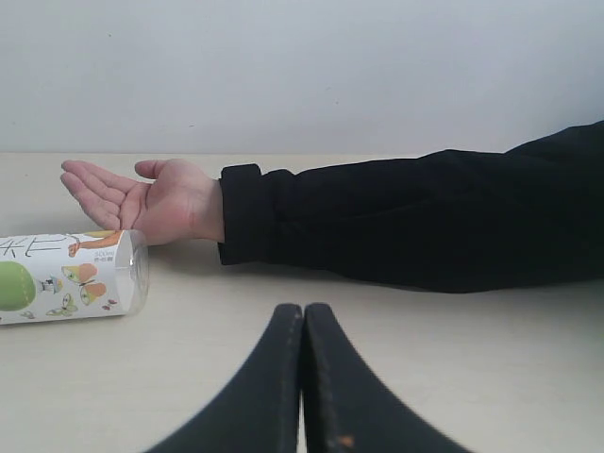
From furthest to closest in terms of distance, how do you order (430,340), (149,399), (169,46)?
(169,46), (430,340), (149,399)

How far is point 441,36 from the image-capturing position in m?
0.603

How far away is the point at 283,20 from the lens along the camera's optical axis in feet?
1.907

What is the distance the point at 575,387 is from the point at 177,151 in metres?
0.541

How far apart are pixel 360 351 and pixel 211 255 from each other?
180 millimetres

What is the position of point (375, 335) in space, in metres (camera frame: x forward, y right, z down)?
(0.372, 0.059, 0.102)

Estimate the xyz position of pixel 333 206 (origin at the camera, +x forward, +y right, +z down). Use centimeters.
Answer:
(37.9, 2.7, -0.2)

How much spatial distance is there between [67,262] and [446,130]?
20.74 inches

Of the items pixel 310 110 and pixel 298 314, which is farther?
pixel 310 110

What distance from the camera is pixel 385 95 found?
642 millimetres

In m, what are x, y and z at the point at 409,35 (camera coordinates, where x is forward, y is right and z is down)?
(0.600, 0.139, -0.222)

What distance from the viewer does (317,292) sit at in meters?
0.415

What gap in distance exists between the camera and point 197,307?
396mm

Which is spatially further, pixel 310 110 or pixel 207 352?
pixel 310 110

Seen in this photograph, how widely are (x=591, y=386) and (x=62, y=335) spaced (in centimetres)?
39.6

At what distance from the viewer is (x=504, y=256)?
373mm

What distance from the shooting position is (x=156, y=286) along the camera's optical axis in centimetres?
41.9

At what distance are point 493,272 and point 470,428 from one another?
0.129 meters

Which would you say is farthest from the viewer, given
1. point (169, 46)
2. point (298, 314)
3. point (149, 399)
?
point (169, 46)

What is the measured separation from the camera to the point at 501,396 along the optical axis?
326 millimetres

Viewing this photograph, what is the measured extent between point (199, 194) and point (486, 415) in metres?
0.270

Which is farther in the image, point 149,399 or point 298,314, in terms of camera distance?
point 149,399

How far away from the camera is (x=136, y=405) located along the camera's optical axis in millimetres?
316
